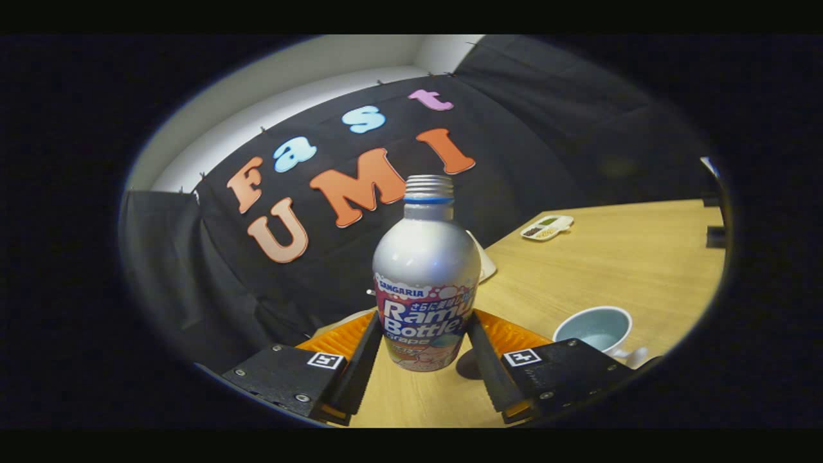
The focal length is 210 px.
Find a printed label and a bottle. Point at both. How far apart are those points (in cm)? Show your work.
Printed label: at (424, 312), depth ≈ 10.7 cm
Bottle: at (427, 256), depth ≈ 10.1 cm
Gap in the image plane ≈ 3.6 cm
Depth gap = 10.7 − 10.1 = 0.6 cm
Straight-line distance = √(gap in the image plane² + depth gap²) = √(3.6² + 0.6²) = 3.6 cm
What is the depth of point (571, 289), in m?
0.291
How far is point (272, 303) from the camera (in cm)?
93.3
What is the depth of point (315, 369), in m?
0.063
